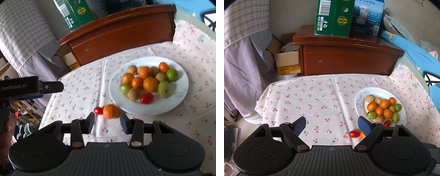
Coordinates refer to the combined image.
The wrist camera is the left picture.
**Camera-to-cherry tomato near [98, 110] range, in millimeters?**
around 230 millimetres

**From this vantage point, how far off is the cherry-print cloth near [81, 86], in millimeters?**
around 353 millimetres

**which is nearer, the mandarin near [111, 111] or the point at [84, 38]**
the mandarin near [111, 111]

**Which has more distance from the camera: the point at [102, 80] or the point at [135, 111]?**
the point at [102, 80]

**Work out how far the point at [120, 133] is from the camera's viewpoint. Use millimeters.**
around 185 millimetres

